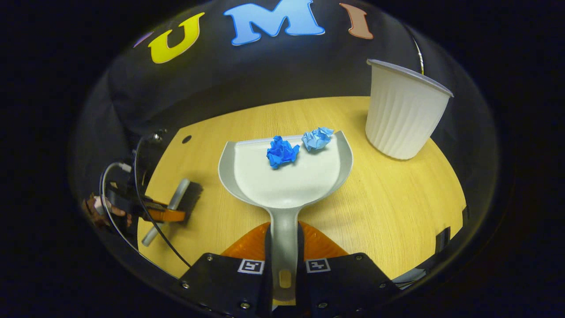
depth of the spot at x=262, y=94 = 0.378 metres
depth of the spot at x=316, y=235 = 0.114 metres
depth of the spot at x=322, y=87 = 0.353 metres
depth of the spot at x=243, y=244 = 0.101 metres
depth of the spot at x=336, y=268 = 0.062 metres
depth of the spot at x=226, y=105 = 0.401 metres
